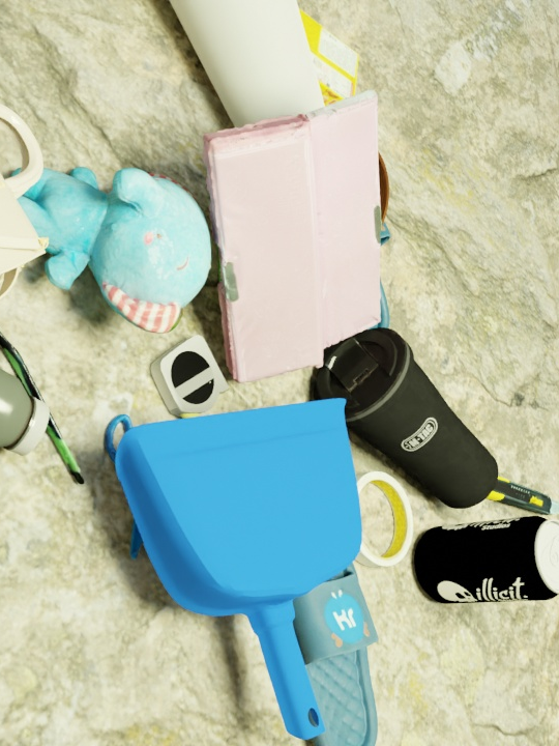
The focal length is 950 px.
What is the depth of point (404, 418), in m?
0.907
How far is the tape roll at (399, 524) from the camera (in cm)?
95.0
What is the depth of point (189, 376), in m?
0.833
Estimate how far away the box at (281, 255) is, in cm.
83.2
